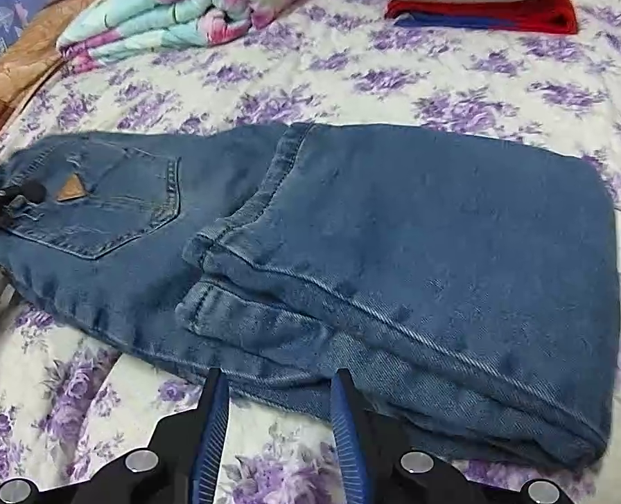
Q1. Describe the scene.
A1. A folded pair of blue jeans lies on a white cloth printed with purple flowers, with black gripper fingers reaching in from the bottom. Behind it are a colorful folded fabric in turquoise and pink and a red and blue item. Another dark gripper is at the left edge, by the jeans' pocket.

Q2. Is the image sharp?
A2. It is a little soft and grainy, but the main things are still easy to make out.

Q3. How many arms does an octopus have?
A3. An octopus has eight arms.

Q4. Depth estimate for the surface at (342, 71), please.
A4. About 374 millimeters

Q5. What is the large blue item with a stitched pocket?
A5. It is a pair of folded denim jeans.

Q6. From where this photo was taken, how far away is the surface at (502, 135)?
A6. About 266 millimeters

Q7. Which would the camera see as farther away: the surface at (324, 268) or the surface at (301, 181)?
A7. The surface at (301, 181)

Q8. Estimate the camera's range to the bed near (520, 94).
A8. About 292 millimeters

